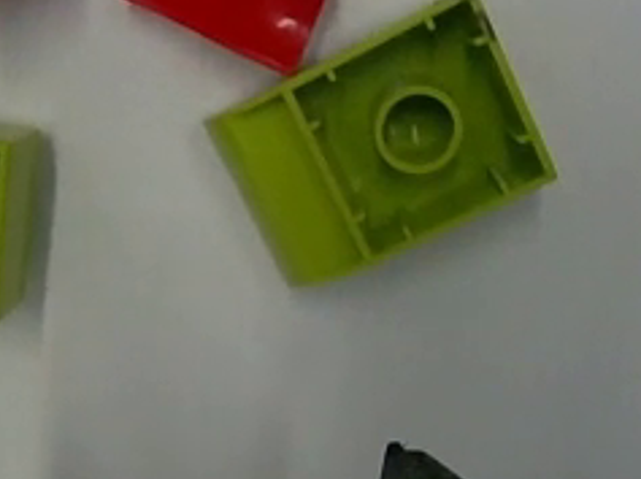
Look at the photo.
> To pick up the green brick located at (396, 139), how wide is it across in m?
0.031m
